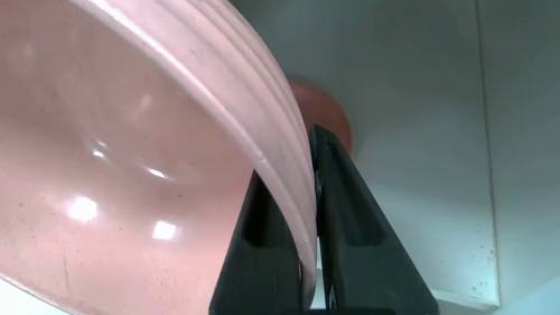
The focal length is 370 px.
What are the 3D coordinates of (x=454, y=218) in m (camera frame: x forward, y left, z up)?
(0.302, -0.144, -0.050)

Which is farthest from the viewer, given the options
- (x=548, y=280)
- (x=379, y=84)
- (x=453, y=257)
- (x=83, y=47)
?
(x=379, y=84)

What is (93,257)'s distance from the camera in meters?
0.158

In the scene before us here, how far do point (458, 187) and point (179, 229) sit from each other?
10.00 inches

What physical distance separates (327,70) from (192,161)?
0.959 ft

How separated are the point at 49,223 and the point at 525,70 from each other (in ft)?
1.085

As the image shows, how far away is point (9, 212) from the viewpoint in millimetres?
149

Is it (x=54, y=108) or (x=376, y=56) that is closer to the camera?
(x=54, y=108)

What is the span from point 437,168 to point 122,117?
0.908 ft

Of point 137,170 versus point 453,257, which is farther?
point 453,257

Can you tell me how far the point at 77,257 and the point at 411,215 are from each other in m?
0.250

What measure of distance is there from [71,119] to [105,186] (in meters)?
0.033

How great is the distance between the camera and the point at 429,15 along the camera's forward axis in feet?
1.466

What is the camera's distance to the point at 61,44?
130mm

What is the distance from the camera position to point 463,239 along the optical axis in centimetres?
29.2

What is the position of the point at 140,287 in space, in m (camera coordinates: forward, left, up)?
(0.155, 0.060, -0.055)

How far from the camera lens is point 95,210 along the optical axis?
0.162 metres

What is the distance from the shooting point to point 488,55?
14.65 inches

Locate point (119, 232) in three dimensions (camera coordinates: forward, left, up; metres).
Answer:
(0.162, 0.073, -0.034)

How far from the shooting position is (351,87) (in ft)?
1.293

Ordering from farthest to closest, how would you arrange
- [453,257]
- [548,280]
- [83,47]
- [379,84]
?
[379,84]
[453,257]
[548,280]
[83,47]

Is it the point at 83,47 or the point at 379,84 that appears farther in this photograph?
the point at 379,84

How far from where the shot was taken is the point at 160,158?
0.157 meters
